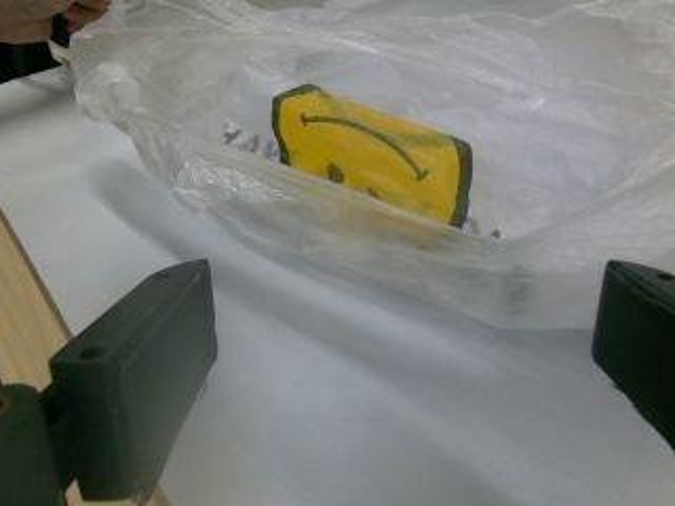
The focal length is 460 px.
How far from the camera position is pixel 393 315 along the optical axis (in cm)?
19.6

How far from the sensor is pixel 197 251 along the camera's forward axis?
0.251 m

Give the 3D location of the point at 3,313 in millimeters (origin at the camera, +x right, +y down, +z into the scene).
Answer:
(-174, 31, 248)

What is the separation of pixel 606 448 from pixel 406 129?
14.5 cm

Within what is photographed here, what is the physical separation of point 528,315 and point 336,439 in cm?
7.9

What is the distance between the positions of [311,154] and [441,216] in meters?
0.078

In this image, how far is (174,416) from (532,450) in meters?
0.117

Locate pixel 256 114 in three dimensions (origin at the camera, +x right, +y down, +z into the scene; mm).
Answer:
(-44, -76, 254)

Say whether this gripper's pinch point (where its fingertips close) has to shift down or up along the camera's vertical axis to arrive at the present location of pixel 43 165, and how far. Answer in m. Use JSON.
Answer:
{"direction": "up", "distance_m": 0.074}

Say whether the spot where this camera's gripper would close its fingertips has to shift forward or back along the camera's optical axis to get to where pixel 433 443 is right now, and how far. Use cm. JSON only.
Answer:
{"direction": "forward", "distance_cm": 4.0}

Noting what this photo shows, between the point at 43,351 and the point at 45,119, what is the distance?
30.3cm

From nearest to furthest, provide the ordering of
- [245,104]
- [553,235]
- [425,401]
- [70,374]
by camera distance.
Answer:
[70,374] < [553,235] < [425,401] < [245,104]

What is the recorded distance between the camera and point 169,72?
270 mm

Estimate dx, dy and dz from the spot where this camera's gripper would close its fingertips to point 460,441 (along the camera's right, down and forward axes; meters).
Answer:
(0.026, 0.057, 0.039)

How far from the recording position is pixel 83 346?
6.7 centimetres

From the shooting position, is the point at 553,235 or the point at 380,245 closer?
the point at 553,235

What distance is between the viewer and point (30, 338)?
230mm

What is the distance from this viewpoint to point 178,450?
6.46 inches

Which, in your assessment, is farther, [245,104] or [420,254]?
[245,104]

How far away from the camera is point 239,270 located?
0.234 m

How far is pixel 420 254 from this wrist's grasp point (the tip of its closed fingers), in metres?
0.048

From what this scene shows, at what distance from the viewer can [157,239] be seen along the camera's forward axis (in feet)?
0.871

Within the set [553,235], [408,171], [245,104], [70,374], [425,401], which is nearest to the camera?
[70,374]

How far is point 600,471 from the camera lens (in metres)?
0.137

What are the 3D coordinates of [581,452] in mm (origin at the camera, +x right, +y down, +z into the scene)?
(78, 64, 142)

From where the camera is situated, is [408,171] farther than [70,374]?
Yes

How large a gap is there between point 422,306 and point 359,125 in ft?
0.292
